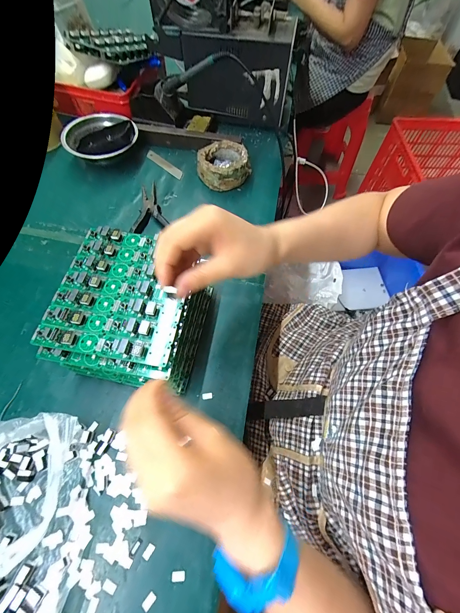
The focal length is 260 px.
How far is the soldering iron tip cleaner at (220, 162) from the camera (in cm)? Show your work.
Edge pixels: (196, 165), (251, 165)
Real size: about 9.6 cm
Size in the image = 251 - 196 = 55 px
Distance from the camera = focal length * real size / size in the image = 260 * 9.6 / 55 = 45.4 cm
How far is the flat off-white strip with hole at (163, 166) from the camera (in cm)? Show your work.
Edge pixels: (147, 152), (182, 177)
Real size: about 7.9 cm
Size in the image = sqrt((182 - 147)^2 + (177 - 152)^2) = 43 px
Distance from the camera = focal length * real size / size in the image = 260 * 7.9 / 43 = 47.8 cm
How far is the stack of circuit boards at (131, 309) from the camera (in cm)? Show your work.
Edge pixels: (54, 293), (201, 335)
Real size: about 17.8 cm
Size in the image = sqrt((201 - 54)^2 + (335 - 293)^2) = 153 px
Distance from the camera = focal length * real size / size in the image = 260 * 17.8 / 153 = 30.2 cm
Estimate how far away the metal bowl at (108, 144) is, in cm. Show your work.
Edge pixels: (60, 137), (138, 137)
Real size: about 14.2 cm
Size in the image = 138 - 60 = 78 px
Distance from the camera = focal length * real size / size in the image = 260 * 14.2 / 78 = 47.3 cm
